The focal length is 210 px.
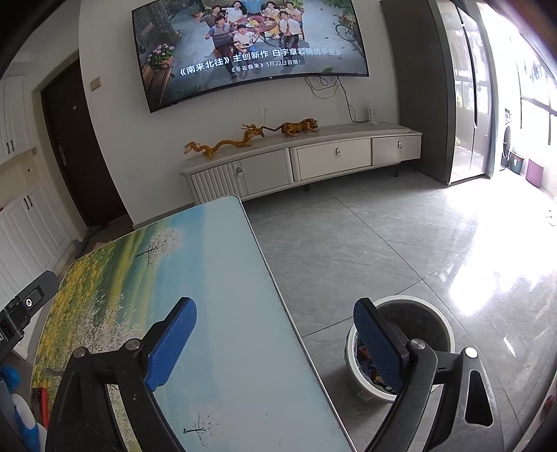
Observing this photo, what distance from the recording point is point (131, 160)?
1.164m

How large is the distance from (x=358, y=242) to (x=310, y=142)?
660 mm

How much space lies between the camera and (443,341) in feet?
1.060

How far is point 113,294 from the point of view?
0.308 metres

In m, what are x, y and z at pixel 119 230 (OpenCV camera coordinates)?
(-1.479, -0.113, 1.642)

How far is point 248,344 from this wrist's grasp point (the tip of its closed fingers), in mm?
116

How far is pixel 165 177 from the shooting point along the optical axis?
1315 millimetres

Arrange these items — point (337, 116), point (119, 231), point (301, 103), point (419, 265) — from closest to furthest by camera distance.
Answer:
point (419, 265), point (301, 103), point (337, 116), point (119, 231)

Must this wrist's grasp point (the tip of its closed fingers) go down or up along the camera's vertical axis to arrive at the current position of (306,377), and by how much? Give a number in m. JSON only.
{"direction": "down", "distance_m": 0.093}

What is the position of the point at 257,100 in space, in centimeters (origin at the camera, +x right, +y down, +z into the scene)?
(-11.7, -92.7, 117.5)

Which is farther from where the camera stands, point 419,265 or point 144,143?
point 144,143

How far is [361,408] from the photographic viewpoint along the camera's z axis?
0.431 m

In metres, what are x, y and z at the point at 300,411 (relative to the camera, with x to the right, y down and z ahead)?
(0.023, 0.152, 0.148)

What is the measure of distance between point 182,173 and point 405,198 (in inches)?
55.18

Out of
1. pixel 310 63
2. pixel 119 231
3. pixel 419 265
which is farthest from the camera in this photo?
pixel 119 231

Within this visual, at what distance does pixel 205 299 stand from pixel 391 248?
90.7 centimetres

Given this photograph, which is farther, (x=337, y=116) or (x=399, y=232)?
(x=337, y=116)

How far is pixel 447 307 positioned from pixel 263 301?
78.2cm

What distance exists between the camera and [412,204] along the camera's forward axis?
46.04 inches

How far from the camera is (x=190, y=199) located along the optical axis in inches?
57.72

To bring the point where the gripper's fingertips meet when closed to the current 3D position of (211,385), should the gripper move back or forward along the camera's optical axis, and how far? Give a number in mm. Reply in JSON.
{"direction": "forward", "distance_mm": 49}

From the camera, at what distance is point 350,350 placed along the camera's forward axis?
361 millimetres

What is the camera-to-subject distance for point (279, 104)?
1.232 m

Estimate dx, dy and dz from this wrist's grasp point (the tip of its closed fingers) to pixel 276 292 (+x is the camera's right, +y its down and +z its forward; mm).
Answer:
(1, 26, 135)

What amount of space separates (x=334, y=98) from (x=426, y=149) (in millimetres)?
879

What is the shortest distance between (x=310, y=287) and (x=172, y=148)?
1209 millimetres
